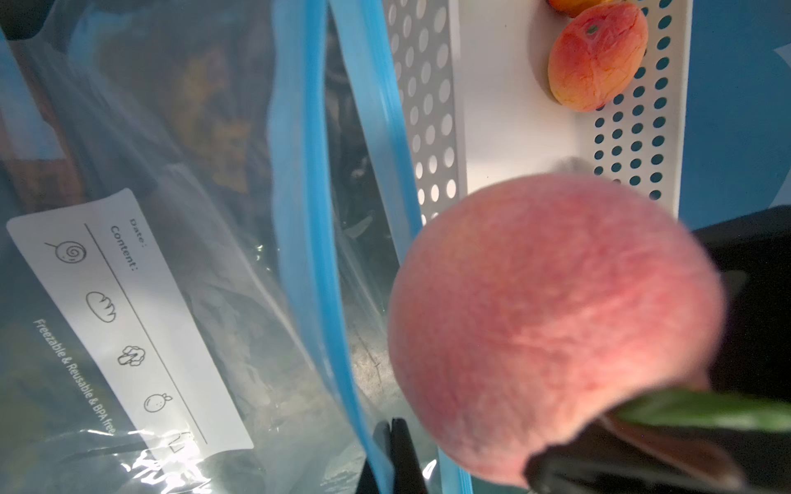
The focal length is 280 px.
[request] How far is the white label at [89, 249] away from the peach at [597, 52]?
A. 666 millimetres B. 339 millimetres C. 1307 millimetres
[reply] B
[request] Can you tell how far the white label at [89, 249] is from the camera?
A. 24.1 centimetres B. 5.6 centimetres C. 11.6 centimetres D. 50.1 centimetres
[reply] C
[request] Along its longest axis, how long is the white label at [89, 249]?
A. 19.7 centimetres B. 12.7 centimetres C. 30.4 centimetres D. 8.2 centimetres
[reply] B
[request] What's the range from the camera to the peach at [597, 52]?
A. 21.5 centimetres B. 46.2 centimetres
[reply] A
